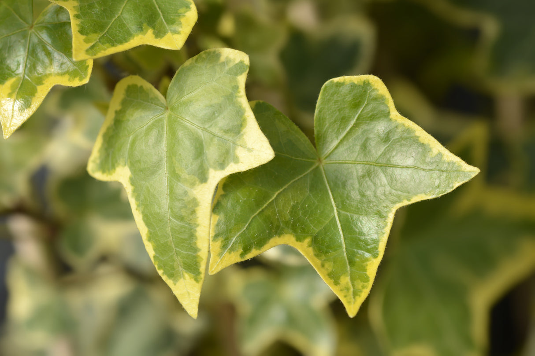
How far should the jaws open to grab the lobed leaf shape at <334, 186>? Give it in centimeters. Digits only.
4.8
